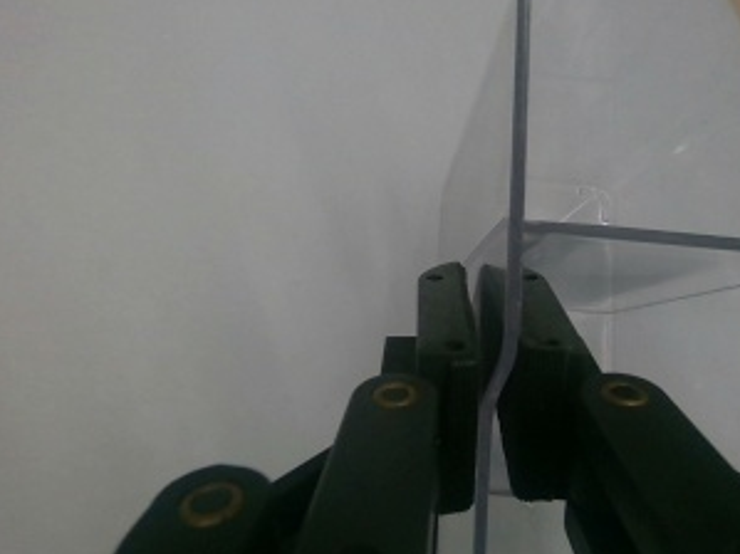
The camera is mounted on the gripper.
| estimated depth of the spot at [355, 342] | 0.188 meters |
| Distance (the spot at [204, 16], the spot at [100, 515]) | 0.170 meters |
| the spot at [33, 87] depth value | 0.183 meters |
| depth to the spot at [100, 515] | 0.160 meters |
